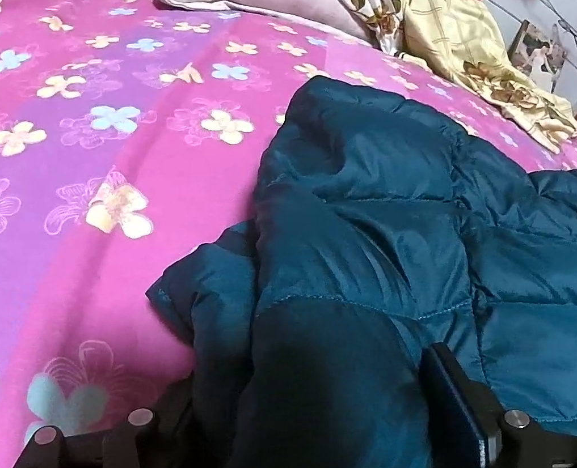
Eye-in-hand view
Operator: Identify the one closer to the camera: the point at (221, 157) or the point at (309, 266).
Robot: The point at (309, 266) is nearer the lens.
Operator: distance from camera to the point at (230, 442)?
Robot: Roughly 7.7 cm.
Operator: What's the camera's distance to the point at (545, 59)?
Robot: That's 88.8 cm.
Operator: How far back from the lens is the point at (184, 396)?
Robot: Somewhere near 8.5 cm.
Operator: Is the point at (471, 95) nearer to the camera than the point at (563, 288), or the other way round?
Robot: the point at (563, 288)
